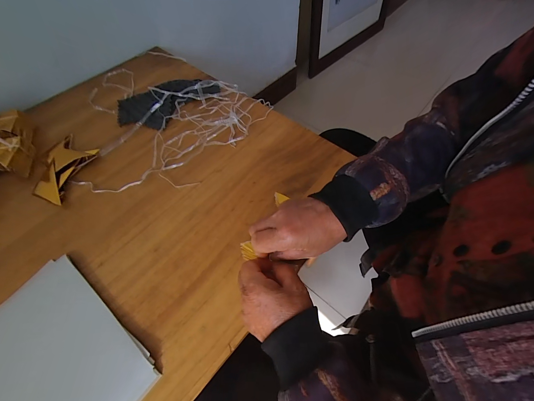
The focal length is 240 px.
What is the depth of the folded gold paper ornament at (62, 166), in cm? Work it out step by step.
Endpoints: (95, 149), (54, 204)
Actual size ≈ 12.2 cm
Size in pixels = √((95 - 54)² + (204 - 149)²) = 69 px
Depth = focal length · actual size / size in pixels = 240 · 12.2 / 69 = 42.4 cm
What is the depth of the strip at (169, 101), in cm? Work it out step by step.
Endpoints: (118, 123), (218, 84)
Actual size ≈ 22.4 cm
Size in pixels = √((218 - 118)² + (123 - 84)²) = 107 px
Depth = focal length · actual size / size in pixels = 240 · 22.4 / 107 = 50.2 cm
